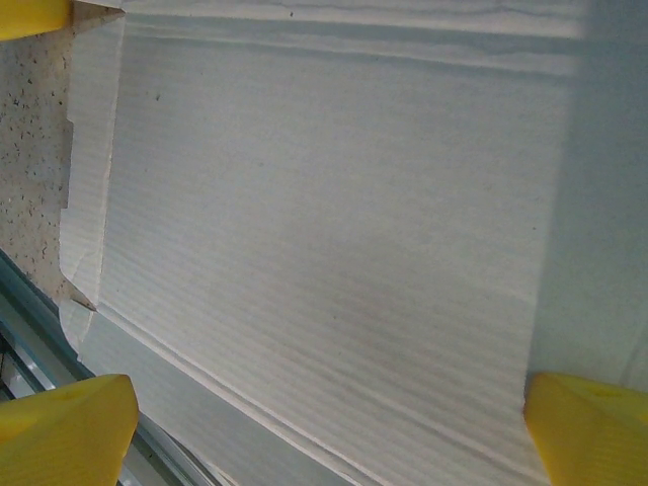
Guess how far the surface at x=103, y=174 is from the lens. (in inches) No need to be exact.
7 in
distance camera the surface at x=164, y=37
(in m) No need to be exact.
0.15 m
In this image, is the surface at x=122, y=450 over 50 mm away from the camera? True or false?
True
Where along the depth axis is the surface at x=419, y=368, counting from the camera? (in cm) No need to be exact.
11 cm
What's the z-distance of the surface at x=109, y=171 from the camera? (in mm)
172 mm
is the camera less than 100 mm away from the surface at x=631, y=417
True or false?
True
